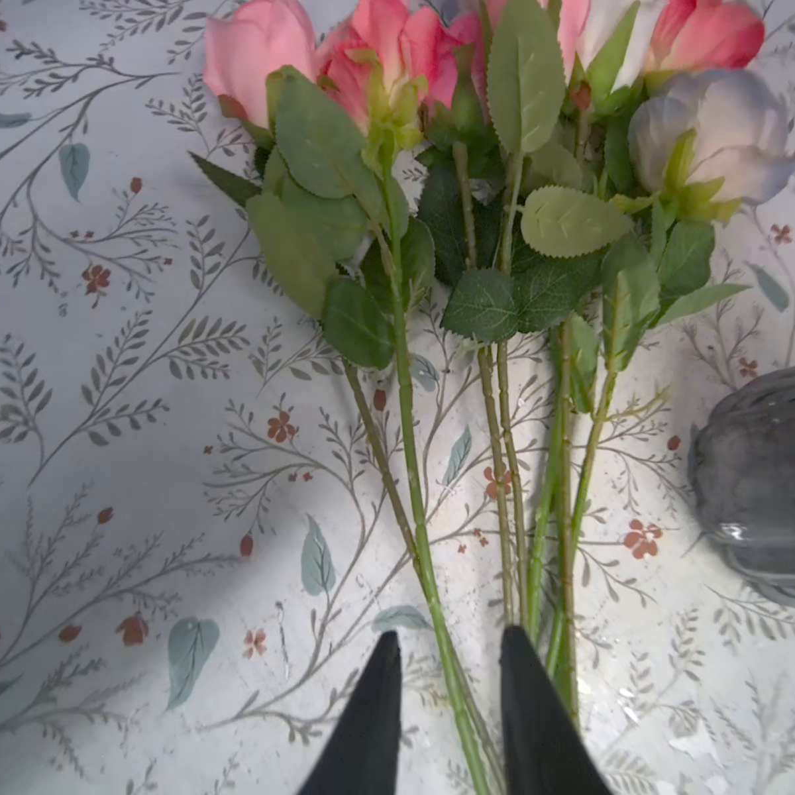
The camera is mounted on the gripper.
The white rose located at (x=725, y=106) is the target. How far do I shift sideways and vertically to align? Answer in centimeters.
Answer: 13.0 centimetres right and 10.8 centimetres up
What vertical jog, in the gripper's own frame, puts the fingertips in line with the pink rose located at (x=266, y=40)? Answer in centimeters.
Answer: 13.3 centimetres up
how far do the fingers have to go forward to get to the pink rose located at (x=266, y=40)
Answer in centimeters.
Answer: 19.1 centimetres
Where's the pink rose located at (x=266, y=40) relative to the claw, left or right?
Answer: left
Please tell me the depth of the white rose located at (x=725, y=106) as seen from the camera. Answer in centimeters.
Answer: 20.5 centimetres
